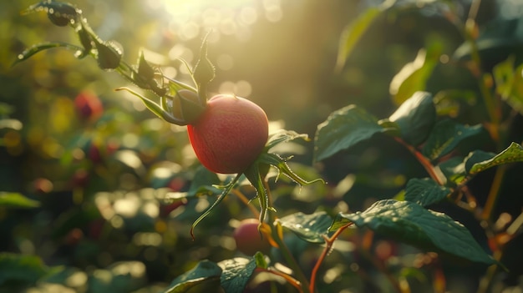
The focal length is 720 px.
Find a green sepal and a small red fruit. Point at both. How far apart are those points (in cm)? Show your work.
Green sepal: at (155, 108), depth ~ 22.1 cm
Small red fruit: at (229, 133), depth ~ 22.8 cm
Gap across the image ~ 2.4 cm
Depth gap = 22.8 - 22.1 = 0.7 cm
Straight-line distance = sqrt(gap across the image**2 + depth gap**2) = sqrt(2.4**2 + 0.7**2) = 2.5 cm
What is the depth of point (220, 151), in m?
0.23
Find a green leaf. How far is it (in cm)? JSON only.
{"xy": [418, 228], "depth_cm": 19.3}
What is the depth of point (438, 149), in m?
0.28
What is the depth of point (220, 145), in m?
0.23
